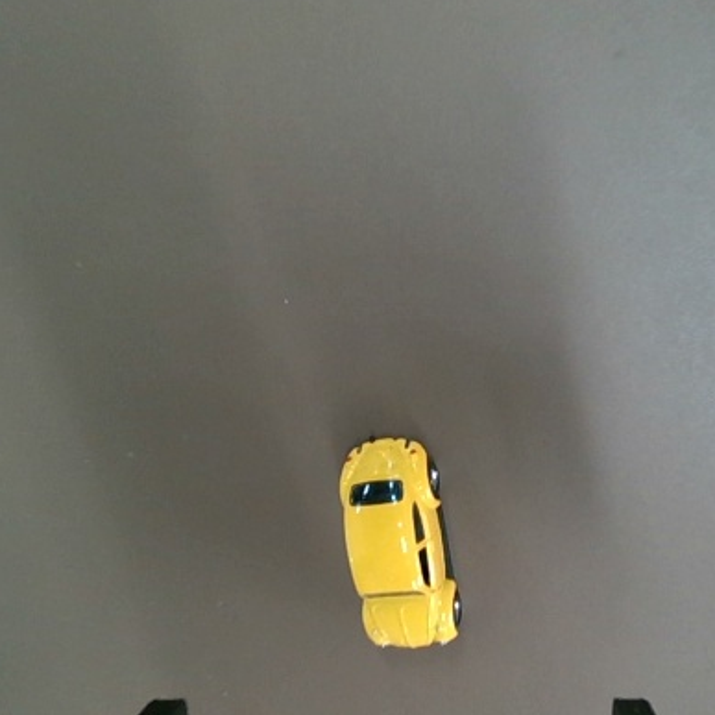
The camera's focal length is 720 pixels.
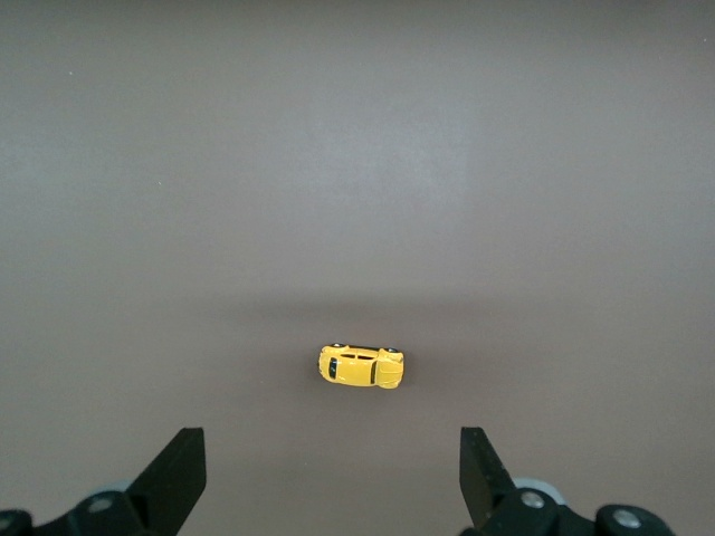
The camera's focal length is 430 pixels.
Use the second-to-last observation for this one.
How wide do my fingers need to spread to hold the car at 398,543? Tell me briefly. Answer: Approximately 49 millimeters.
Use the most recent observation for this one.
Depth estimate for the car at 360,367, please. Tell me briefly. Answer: It's 521 millimeters away.
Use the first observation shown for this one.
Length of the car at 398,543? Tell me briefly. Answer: 105 millimeters.
